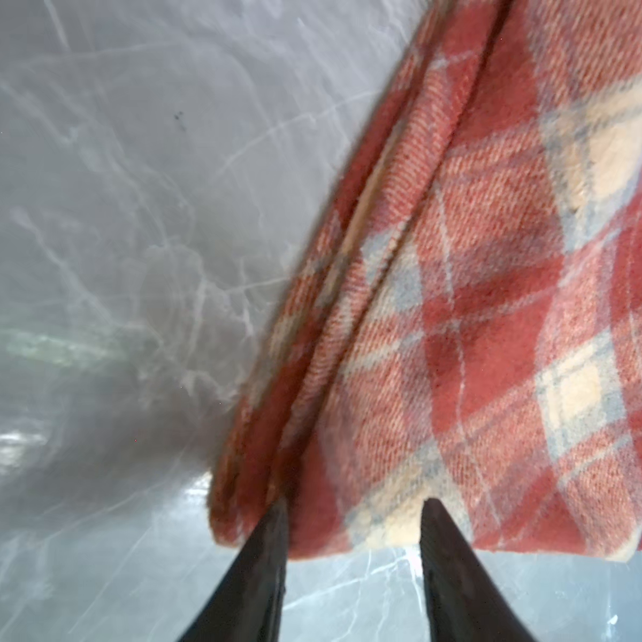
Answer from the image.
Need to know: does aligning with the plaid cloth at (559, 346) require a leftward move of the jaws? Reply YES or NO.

NO

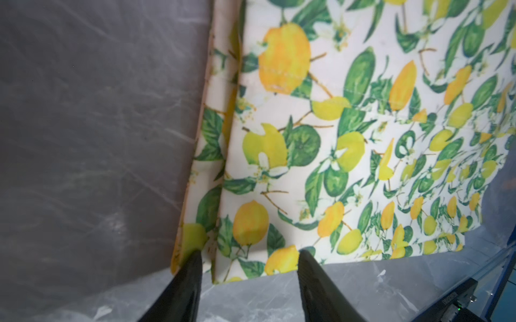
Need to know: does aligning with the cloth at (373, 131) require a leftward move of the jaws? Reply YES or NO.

NO

